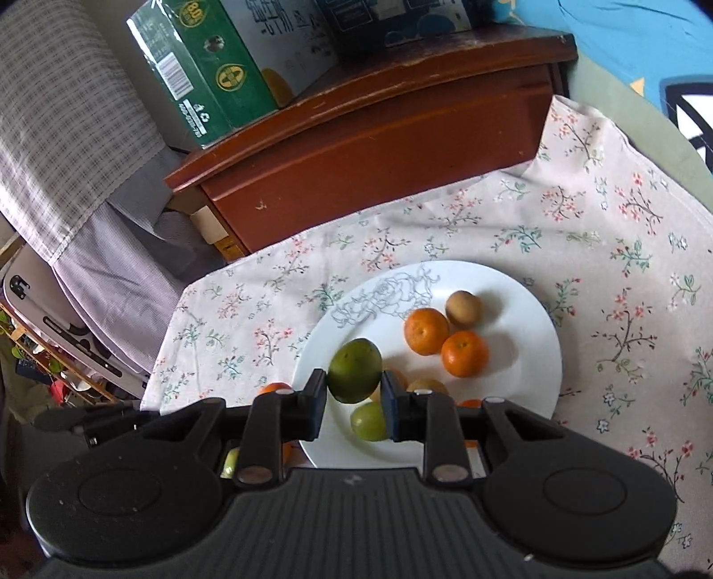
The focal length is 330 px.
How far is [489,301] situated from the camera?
246 millimetres

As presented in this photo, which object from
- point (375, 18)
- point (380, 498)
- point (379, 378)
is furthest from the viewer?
point (375, 18)

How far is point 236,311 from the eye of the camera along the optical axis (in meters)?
0.394

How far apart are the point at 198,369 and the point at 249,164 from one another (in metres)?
0.245

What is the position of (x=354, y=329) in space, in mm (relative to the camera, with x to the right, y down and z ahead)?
(2, 26, 286)

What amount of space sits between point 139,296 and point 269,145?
44.9 centimetres

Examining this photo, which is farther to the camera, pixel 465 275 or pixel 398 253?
pixel 398 253

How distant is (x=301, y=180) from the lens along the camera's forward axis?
1.193 ft

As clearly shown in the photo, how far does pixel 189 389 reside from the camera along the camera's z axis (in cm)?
33.5

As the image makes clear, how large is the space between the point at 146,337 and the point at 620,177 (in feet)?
2.651

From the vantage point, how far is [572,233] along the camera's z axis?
0.254 metres

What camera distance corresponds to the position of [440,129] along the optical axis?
30.8 centimetres

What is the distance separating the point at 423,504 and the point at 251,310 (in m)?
0.360

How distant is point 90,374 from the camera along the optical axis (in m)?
0.694

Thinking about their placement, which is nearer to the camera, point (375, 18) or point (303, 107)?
point (303, 107)

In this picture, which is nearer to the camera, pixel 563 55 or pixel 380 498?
pixel 380 498

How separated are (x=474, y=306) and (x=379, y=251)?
14.3cm

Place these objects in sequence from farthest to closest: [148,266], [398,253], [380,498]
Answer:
[148,266], [398,253], [380,498]

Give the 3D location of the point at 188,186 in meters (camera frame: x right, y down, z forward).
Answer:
(-0.200, -0.138, 0.355)

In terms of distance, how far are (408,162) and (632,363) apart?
29.5cm

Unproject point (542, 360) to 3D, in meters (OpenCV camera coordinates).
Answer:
(0.128, 0.041, 0.194)

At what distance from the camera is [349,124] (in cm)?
30.8

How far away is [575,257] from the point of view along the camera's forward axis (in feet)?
0.785
